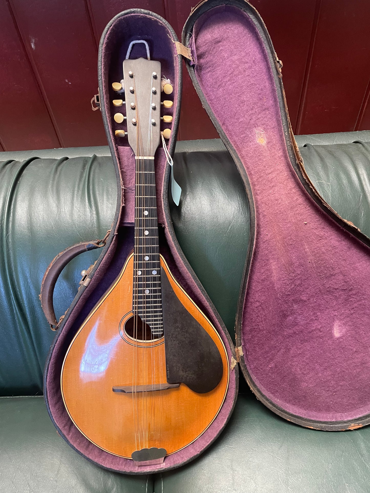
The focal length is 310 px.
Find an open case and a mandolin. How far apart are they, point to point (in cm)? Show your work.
Open case: pixel (124, 237), depth ≈ 48.8 cm
Mandolin: pixel (143, 319), depth ≈ 45.2 cm
Offset across the image ≈ 12.8 cm
Depth offset = 48.8 - 45.2 = 3.6 cm
Total distance = √(offset across the image² + depth offset²) = √(12.8² + 3.6²) = 13.3 cm
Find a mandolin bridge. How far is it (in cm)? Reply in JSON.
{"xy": [144, 388], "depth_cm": 44.1}
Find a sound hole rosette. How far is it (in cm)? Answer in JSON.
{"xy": [137, 340], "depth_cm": 45.3}
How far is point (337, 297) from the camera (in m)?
0.49
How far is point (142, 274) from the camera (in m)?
0.46
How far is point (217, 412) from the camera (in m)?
0.46
